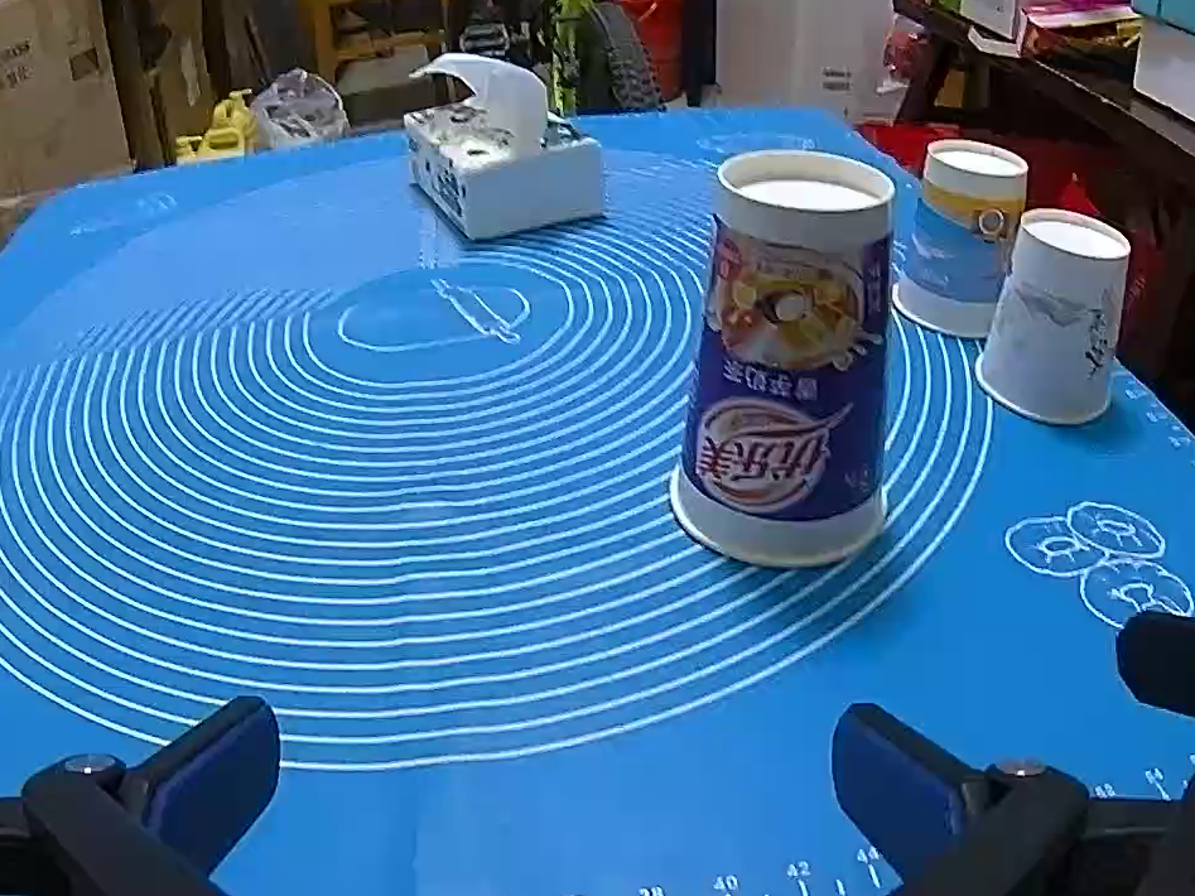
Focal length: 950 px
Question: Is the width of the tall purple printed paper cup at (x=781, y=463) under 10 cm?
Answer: Yes.

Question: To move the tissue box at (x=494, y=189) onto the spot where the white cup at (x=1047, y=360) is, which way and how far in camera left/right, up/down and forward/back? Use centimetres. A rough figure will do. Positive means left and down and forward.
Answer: -25, 12, -16

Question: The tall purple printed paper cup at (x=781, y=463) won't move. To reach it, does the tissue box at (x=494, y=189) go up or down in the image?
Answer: down

